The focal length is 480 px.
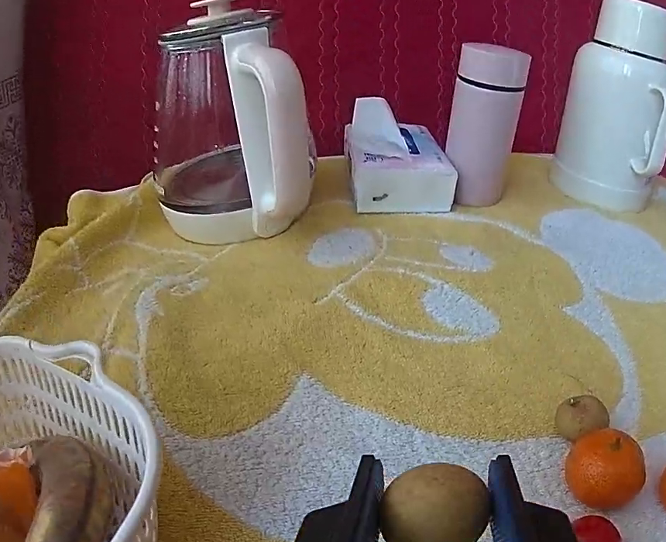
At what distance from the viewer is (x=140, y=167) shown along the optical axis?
2.622 ft

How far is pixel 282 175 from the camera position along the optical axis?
34.0 centimetres

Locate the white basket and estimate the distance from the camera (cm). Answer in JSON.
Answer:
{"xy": [73, 387], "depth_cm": 18.4}

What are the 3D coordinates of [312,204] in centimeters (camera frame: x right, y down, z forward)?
(-2.1, -6.4, 45.6)

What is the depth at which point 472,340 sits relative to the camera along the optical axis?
0.29 m

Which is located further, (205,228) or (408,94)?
(408,94)

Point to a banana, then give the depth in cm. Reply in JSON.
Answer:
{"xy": [58, 526], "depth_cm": 12.9}

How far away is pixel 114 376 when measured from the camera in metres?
0.27

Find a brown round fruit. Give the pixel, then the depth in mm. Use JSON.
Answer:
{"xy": [435, 511], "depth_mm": 95}

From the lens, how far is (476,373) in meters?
0.26

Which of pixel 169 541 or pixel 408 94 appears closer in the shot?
pixel 169 541

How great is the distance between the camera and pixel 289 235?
412 mm

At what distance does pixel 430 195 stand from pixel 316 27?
1.557 ft

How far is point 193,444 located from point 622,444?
0.691 feet

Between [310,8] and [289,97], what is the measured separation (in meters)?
0.53

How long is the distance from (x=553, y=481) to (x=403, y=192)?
294mm

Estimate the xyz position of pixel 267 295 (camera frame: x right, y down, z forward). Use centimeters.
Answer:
(-4.5, 1.6, 32.6)

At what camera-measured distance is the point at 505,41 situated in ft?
2.49

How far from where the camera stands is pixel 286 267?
36.1cm

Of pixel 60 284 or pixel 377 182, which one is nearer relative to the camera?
pixel 60 284
